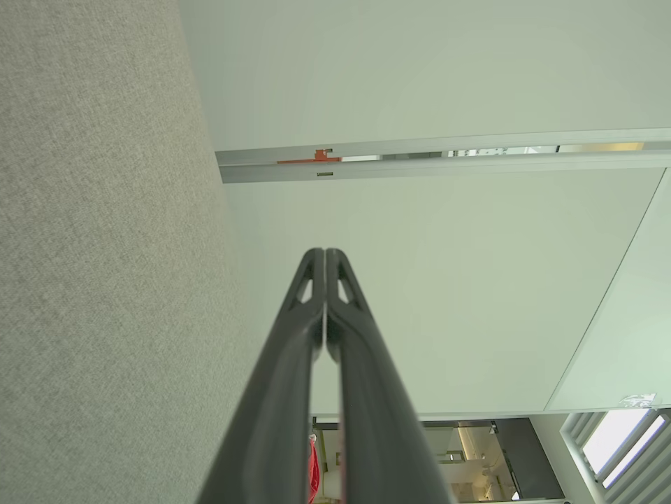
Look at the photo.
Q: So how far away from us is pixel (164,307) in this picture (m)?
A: I'd estimate 0.265 m.
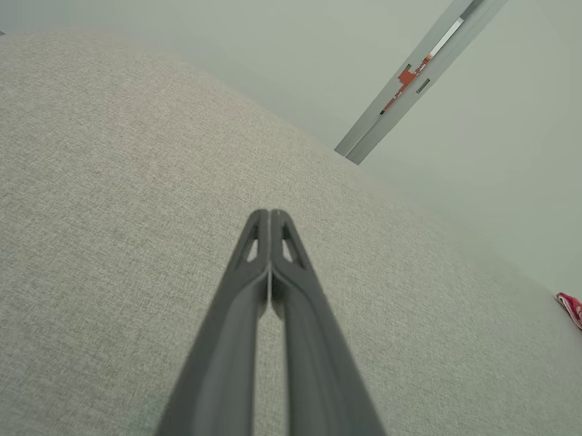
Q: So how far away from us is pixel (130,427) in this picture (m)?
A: I'd estimate 0.144 m.
